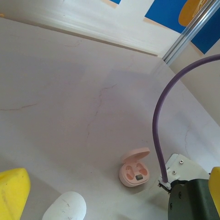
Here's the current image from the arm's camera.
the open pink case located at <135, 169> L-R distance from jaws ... 0.03m right
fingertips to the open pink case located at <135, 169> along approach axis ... 0.17m
